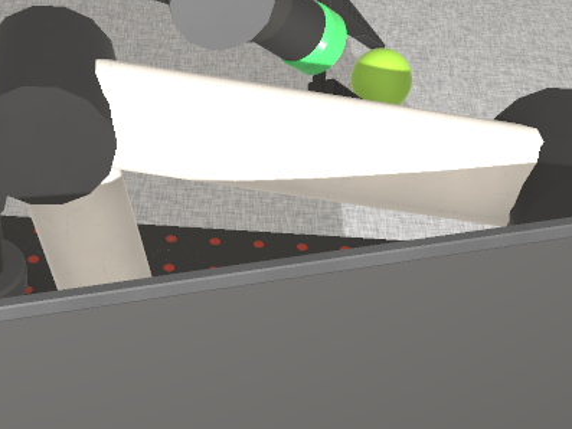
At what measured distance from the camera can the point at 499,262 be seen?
26.19 inches

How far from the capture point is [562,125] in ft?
2.79

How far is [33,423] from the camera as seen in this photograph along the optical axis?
0.62 m

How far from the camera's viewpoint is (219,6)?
0.96 metres

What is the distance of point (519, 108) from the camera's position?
0.88 metres

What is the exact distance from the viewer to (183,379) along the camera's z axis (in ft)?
2.10

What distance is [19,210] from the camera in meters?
2.42

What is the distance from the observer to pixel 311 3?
41.81 inches
